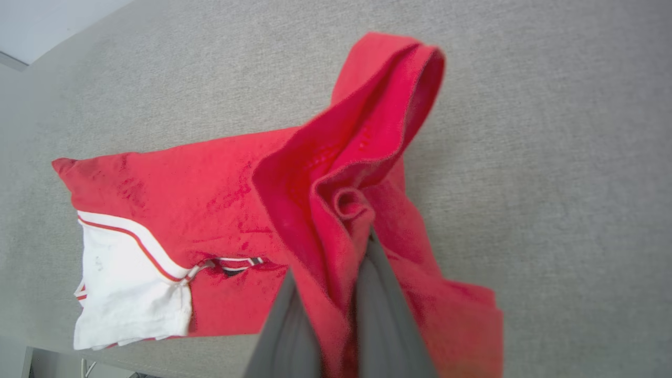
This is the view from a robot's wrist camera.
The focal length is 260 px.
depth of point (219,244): 18.8 cm
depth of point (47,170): 30.7 cm
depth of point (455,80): 17.8 cm
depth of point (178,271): 19.2 cm
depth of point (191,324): 19.6 cm
